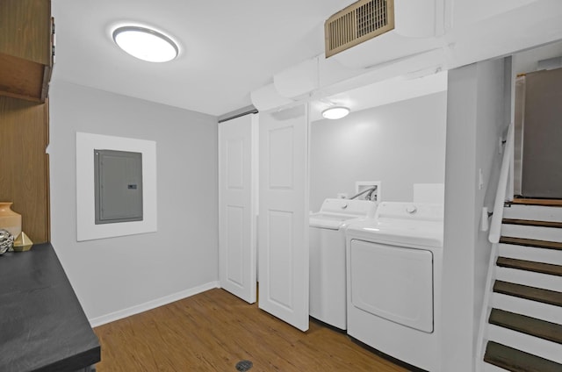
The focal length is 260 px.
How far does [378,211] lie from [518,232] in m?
1.17

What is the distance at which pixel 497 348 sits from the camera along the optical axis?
1769 millimetres

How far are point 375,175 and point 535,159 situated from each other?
2.00 metres

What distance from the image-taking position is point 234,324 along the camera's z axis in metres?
2.51

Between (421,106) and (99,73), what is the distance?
3073 mm

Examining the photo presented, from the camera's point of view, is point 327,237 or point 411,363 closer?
point 411,363

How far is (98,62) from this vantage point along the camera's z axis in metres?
1.96

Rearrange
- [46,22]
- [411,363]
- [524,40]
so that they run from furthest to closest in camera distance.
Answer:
[411,363]
[524,40]
[46,22]

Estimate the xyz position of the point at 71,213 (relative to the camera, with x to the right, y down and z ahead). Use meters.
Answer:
(-1.88, 0.25, 2.35)

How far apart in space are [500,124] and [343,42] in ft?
6.23

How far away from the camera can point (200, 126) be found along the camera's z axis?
10.6 feet

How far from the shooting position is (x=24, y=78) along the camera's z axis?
1073 mm

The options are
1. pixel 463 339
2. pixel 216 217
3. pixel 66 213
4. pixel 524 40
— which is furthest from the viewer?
pixel 216 217

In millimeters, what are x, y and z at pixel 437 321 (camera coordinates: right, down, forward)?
(1053, 911, 1760)

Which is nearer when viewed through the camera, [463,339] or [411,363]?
[463,339]

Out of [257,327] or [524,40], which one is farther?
[257,327]

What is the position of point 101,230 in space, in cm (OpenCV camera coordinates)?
(-171, 42, 249)

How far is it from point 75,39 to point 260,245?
219 centimetres

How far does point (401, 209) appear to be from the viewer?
236 centimetres

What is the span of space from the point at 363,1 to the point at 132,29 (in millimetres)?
1304

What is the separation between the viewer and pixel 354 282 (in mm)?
2162

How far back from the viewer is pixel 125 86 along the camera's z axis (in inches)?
95.4

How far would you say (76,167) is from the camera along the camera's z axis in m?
2.36
